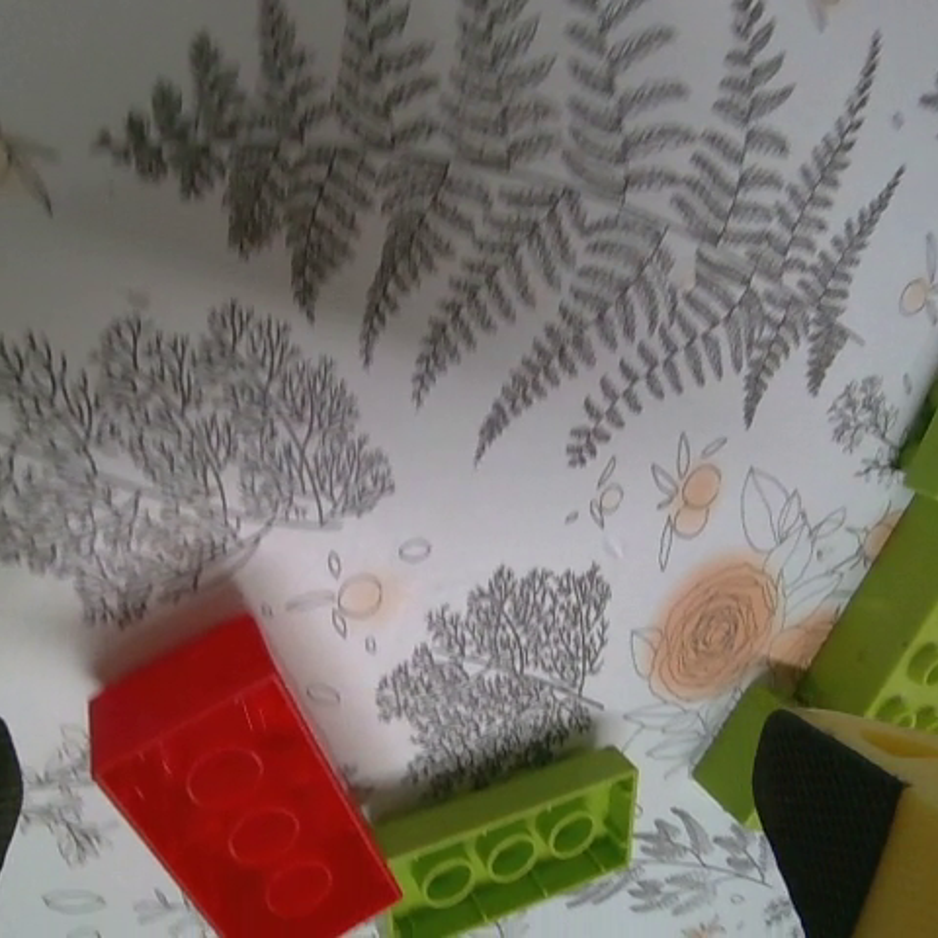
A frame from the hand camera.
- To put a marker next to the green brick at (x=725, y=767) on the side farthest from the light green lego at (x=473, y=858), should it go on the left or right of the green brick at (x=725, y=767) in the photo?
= right
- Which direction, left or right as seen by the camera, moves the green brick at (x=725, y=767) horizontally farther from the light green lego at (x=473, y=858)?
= right
